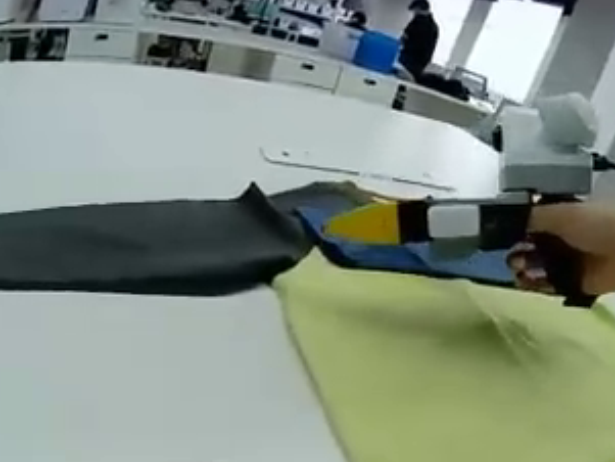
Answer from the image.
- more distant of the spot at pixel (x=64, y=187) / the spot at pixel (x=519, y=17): The spot at pixel (x=519, y=17).
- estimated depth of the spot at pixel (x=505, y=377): 0.257 m.
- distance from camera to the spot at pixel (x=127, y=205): 0.349 m.
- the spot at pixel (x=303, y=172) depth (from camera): 0.519 m.
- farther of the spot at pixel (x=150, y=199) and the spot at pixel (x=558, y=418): The spot at pixel (x=150, y=199).
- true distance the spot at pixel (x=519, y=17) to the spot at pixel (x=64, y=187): 6.404 m.
